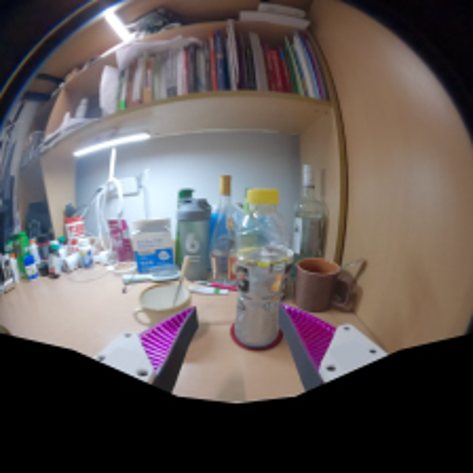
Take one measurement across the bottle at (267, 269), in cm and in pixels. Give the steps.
Real span ≈ 6.0 cm
Edges: (238, 268), (286, 270)
Span in the image = √((286 - 238)² + (270 - 268)²) = 48 px
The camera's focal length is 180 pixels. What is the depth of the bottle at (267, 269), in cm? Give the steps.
Depth = focal length × real span / span in the image = 180 × 6.0 / 48 = 22.5 cm
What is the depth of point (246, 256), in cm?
21.6
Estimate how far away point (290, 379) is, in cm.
19.0
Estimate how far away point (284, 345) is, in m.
0.261
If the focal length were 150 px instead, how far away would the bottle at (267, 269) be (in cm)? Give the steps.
Depth = focal length × real span / span in the image = 150 × 6.0 / 48 = 18.8 cm
